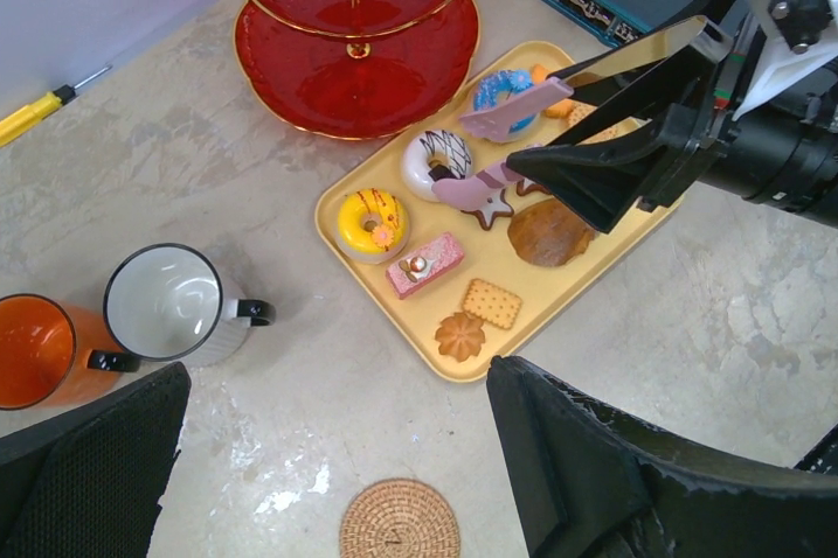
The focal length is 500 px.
<question>If a tool must reach the yellow donut near 374,225 from the side facing the orange mug, is that right or left, from the camera's view?</question>
<answer>left</answer>
<question>If the orange mug slid into the blue donut near 508,82, which way would the blue donut near 508,82 get knocked from the camera's view, left or right?</question>
<answer>right</answer>
<question>Suppose the robot is aiming for the blue donut near 508,82 but is positioned above the yellow donut near 374,225 by mistake. To fix this, should it move left or right?</question>
<answer>right</answer>
<question>Which side of the photo, top or bottom, should a crop start from so that the blue donut near 508,82 disappears before the yellow donut near 374,225?</question>
<answer>top</answer>
